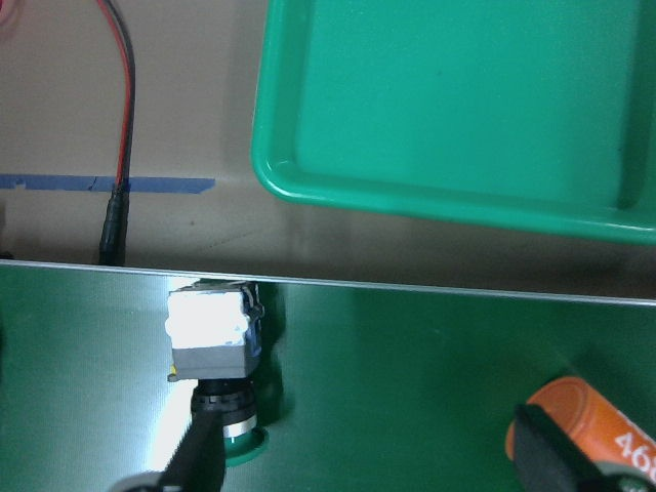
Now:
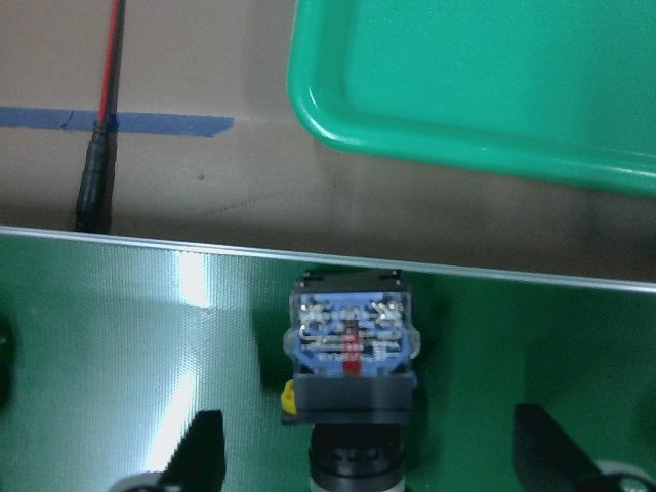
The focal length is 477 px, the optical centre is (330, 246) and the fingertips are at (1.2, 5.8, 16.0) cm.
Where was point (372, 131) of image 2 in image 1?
[312, 187]
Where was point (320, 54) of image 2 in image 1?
[273, 135]
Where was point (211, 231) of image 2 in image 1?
[200, 262]
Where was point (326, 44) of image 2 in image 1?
[278, 127]
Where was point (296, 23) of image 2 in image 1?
[256, 114]
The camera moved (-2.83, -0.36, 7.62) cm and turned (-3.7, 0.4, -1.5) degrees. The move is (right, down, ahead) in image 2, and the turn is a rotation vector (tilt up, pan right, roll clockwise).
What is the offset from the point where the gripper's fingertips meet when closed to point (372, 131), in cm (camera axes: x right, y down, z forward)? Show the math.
In image 1: (312, 187)
Lens distortion: small
With the camera's turn undone = (312, 187) rotated by (3.7, -0.4, 1.5) degrees = (310, 155)
Disparity in x = 310 − 372 = -62 px
Pixels from centre = 310 − 330 = -20 px
Depth = (focal length × move right − pixels from centre × move ahead) / disparity = (477 × (-2.83) − (-20) × 7.62) / (-62) = (-1349.91 − (-152.4)) / (-62) = -1197.51 / (-62) = 19.3 cm
Right of the camera = (x − centre x) × depth / focal length = (372 − 330) × 19.3 / 477 = 1.7 cm
Down from the camera = (y − centre y) × depth / focal length = (131 − 246) × 19.3 / 477 = -4.7 cm
Offset = (right, down, depth) − fingertips = (1.7, -4.7, 19.3) − (1.2, 5.8, 16.0) = (0.5, -10.5, 3.3) cm
Between the fingers? no
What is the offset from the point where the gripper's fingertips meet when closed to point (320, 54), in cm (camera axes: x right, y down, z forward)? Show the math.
In image 1: (273, 135)
Lens distortion: small
With the camera's turn undone = (273, 135) rotated by (3.7, -0.4, 1.5) degrees = (272, 100)
Disparity in x = 272 − 320 = -48 px
Pixels from centre = 272 − 330 = -58 px
Depth = (focal length × move right − pixels from centre × move ahead) / disparity = (477 × (-2.83) − (-58) × 7.62) / (-48) = (-1349.91 − (-441.96)) / (-48) = -907.95 / (-48) = 18.9 cm
Right of the camera = (x − centre x) × depth / focal length = (320 − 330) × 18.9 / 477 = -0.4 cm
Down from the camera = (y − centre y) × depth / focal length = (54 − 246) × 18.9 / 477 = -7.6 cm
Offset = (right, down, depth) − fingertips = (-0.4, -7.6, 18.9) − (1.2, 5.8, 16.0) = (-1.6, -13.4, 2.9) cm
Between the fingers? no
